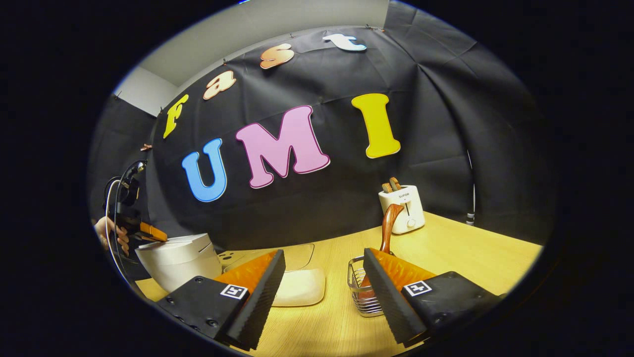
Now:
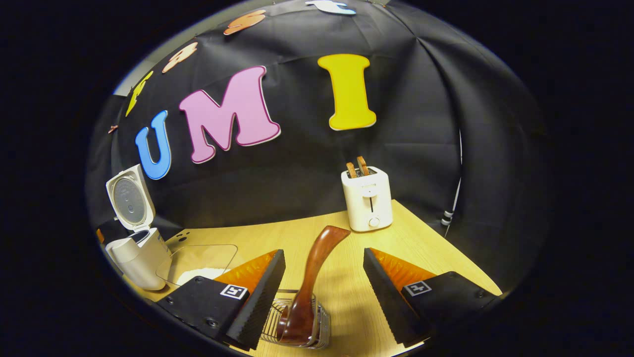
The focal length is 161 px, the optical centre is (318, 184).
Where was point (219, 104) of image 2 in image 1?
[276, 137]
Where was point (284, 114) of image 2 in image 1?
[331, 146]
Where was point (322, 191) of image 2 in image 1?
[363, 209]
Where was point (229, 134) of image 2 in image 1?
[287, 164]
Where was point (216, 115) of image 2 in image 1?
[274, 147]
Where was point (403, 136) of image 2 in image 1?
[423, 156]
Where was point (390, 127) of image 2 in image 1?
[411, 150]
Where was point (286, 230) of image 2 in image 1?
[335, 245]
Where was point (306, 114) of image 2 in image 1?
[348, 146]
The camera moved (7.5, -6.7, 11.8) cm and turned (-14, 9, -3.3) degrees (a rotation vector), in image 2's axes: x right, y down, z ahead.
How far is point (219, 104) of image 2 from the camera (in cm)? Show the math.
Match in image 1: (276, 137)
Lens distortion: too large to triangulate
Depth ≈ 38.9 cm
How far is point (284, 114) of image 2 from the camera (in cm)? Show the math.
Match in image 1: (331, 146)
Lens distortion: too large to triangulate
Depth ≈ 43.7 cm
